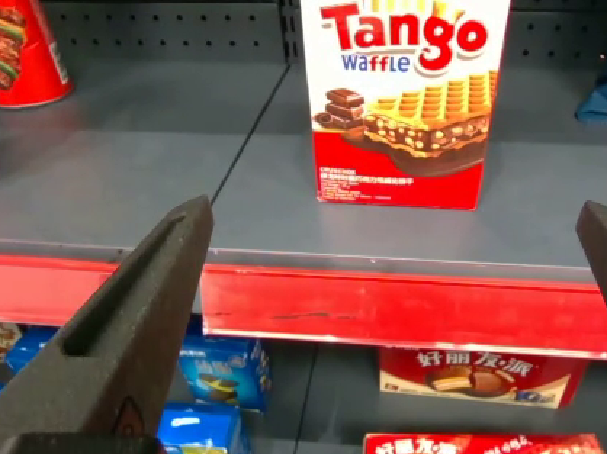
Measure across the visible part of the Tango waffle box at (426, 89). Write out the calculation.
True size ≈ 10.8 cm
Edge pixels: (308, 89), (495, 89)
Apparent size = 495 - 308 = 187 px
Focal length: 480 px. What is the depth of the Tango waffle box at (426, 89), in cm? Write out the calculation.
Distance from the camera = focal length × true size / apparent size = 480 × 10.8 / 187 = 27.7 cm
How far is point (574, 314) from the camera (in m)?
0.255
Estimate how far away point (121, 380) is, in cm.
7.4
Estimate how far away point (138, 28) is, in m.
0.493
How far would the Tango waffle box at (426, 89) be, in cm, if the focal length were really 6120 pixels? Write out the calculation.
Distance from the camera = focal length × true size / apparent size = 6120 × 10.8 / 187 = 353.5 cm
